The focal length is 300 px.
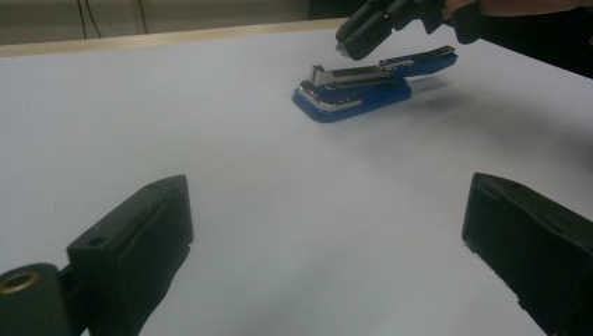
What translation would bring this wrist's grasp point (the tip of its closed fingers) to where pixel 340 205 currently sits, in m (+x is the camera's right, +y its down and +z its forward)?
(0.020, 0.018, 0.095)

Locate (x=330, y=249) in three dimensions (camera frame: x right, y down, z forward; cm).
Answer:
(2.0, 4.9, 18.1)

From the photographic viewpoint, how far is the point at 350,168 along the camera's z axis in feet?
0.780

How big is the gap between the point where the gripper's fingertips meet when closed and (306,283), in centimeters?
7.4

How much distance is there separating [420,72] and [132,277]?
354 mm

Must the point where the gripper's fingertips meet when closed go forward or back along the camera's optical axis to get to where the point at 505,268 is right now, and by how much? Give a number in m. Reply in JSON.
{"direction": "back", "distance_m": 0.041}

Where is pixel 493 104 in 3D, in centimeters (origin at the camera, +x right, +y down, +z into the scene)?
(23.1, -7.5, 35.5)

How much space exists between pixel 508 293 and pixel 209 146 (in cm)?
22.0

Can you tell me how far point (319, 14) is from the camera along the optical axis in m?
1.456

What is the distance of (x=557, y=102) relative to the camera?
379 millimetres

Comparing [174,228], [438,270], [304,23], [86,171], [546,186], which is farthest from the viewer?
[304,23]

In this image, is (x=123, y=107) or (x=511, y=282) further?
(x=123, y=107)

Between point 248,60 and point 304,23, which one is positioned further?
point 304,23

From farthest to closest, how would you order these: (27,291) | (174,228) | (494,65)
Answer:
1. (494,65)
2. (174,228)
3. (27,291)

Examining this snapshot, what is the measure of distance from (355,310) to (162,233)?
0.117m

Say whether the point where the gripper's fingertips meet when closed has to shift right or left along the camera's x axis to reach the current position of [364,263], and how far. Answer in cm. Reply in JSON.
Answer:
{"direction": "right", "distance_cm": 3.0}

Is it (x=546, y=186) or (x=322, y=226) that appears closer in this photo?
(x=322, y=226)

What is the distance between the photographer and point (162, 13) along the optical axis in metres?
1.340

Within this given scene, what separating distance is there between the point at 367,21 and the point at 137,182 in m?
0.225

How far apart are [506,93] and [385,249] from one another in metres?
0.328

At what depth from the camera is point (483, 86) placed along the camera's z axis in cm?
39.1

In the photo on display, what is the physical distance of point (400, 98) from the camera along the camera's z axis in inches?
12.92

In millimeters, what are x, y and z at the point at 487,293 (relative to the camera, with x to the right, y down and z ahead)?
(109, 71, 172)

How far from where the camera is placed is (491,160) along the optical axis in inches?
10.63

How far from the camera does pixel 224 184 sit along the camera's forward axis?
21.0cm

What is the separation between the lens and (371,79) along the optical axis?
0.306 m
